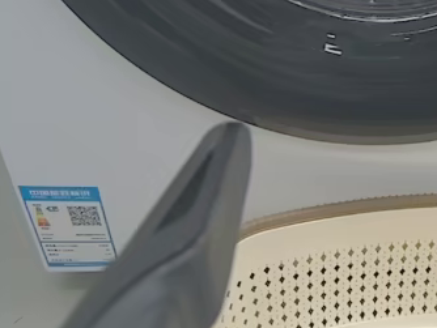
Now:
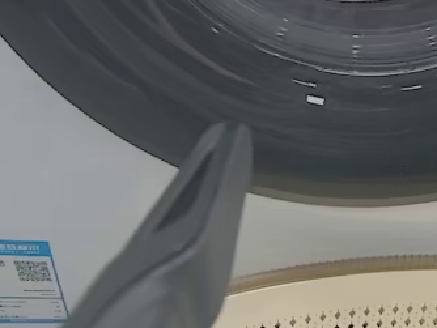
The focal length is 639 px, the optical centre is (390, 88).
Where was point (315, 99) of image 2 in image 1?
[334, 50]
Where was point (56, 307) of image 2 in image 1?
[106, 250]
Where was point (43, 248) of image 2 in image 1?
[93, 194]
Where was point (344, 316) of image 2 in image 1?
[371, 252]
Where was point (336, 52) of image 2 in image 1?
[356, 3]
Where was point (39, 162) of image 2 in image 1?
[88, 112]
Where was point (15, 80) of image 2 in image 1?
[64, 35]
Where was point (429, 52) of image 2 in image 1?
out of view
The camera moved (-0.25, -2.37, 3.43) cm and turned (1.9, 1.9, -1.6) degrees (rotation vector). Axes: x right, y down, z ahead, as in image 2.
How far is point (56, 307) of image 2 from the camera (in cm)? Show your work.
In image 1: (106, 250)
Lens distortion: small
Without the rotation = (106, 250) rotated by (-1.9, -1.9, 1.6) degrees = (73, 267)
Disparity in y = 267 - 307 = -40 px
Pixels from centre = 267 - 88 = 179 px
Depth = (focal length × move down - pixels from centre × move ahead) / disparity = (639 × (-2.37) - 179 × 3.43) / (-40) = (-1514.43 - 613.97) / (-40) = -2128.4 / (-40) = 53.2 cm
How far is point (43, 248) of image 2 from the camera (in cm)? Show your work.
In image 1: (93, 194)
Lens distortion: small
Without the rotation = (93, 194) rotated by (-1.9, -1.9, 1.6) degrees = (62, 209)
Disparity in y = 209 - 248 = -39 px
Pixels from centre = 209 - 88 = 121 px
Depth = (focal length × move down - pixels from centre × move ahead) / disparity = (639 × (-2.37) - 121 × 3.43) / (-39) = (-1514.43 - 415.03) / (-39) = -1929.46 / (-39) = 49.5 cm
